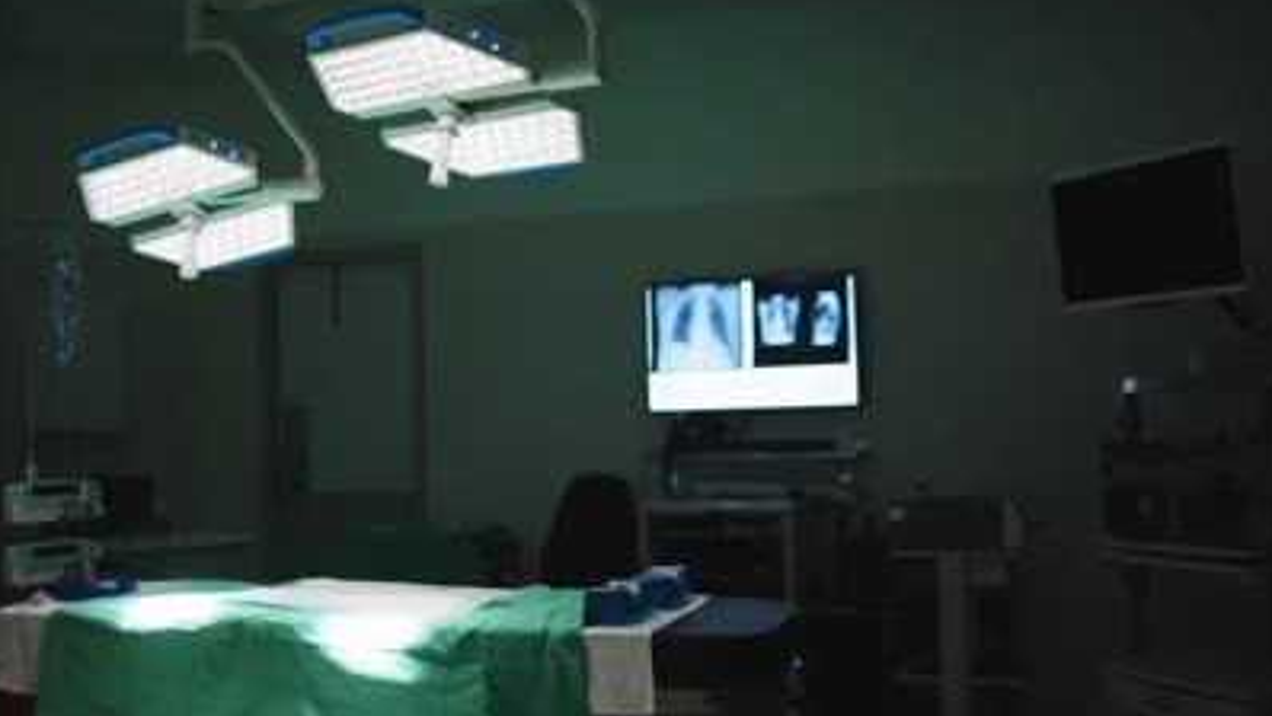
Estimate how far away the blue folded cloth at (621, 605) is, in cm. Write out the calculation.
Edge pixels: (584, 603), (649, 603)
Actual span: about 12.3 cm
Span in the image = 649 - 584 = 65 px
Focal length: about 1170 px
Depth = focal length * actual span / span in the image = 1170 * 12.3 / 65 = 221.4 cm
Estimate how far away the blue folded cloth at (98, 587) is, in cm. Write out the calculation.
Edge pixels: (47, 590), (136, 587)
Actual span: about 21.1 cm
Span in the image = sqrt((136 - 47)^2 + (590 - 587)^2) = 89 px
Depth = focal length * actual span / span in the image = 1170 * 21.1 / 89 = 277.4 cm
